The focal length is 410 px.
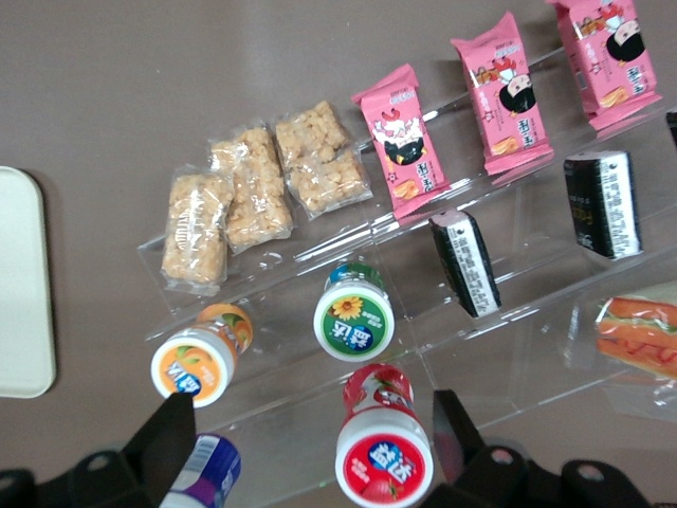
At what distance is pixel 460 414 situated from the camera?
0.390 feet

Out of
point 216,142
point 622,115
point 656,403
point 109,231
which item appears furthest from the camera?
point 109,231

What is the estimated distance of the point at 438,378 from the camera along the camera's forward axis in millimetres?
459

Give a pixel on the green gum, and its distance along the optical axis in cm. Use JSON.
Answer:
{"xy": [354, 321], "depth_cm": 27.5}

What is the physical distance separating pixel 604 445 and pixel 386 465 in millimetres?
384

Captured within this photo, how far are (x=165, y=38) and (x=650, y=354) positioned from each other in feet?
1.619

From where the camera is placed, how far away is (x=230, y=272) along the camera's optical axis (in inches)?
17.49

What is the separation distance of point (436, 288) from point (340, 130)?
193 mm

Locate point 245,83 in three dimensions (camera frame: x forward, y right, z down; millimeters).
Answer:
(413, -99, -175)

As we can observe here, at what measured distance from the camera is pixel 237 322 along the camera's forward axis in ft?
1.132

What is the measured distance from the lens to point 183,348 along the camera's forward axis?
0.281 metres

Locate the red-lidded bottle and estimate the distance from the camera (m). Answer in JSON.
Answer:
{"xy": [384, 453], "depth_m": 0.223}

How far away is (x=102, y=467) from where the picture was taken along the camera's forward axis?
0.094 m

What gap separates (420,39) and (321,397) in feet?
1.299

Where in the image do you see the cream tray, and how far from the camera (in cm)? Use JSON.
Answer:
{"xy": [22, 287], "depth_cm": 45.8}

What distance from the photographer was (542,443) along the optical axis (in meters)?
0.470

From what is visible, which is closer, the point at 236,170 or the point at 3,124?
the point at 236,170

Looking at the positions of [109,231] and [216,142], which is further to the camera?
[109,231]

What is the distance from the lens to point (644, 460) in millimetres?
470

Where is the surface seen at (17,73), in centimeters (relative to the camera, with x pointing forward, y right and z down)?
(42.0, -33.9, -18.8)
